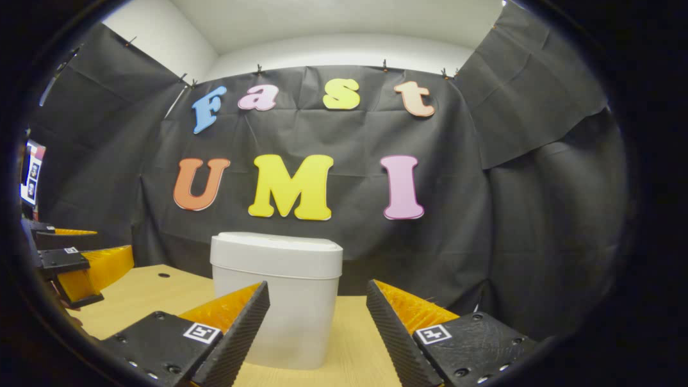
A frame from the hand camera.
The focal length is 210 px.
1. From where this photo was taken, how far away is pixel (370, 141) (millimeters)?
873
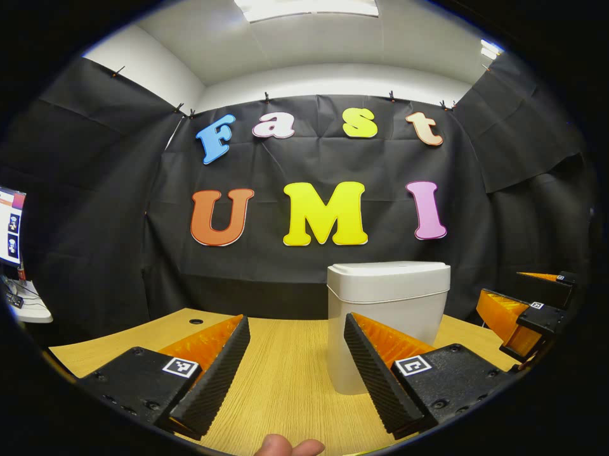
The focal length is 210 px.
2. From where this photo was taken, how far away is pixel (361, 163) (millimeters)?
856
